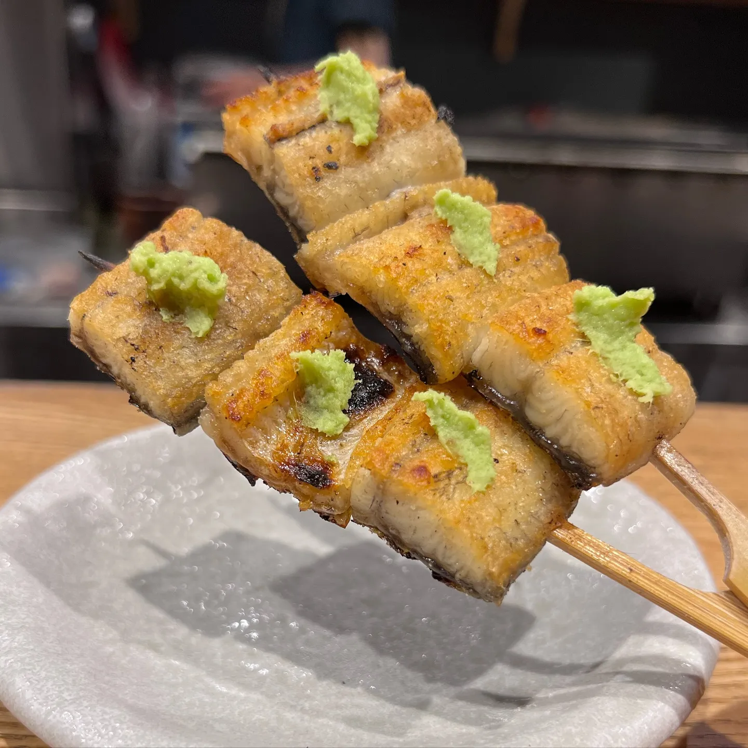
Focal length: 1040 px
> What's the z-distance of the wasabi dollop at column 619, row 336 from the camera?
20 centimeters
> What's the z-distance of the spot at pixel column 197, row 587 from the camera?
25 centimeters
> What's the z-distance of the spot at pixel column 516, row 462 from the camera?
20 centimeters
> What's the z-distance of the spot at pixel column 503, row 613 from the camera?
25 centimeters
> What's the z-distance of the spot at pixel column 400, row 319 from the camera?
20 centimeters
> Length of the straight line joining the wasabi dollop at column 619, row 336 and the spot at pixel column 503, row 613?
8 centimeters
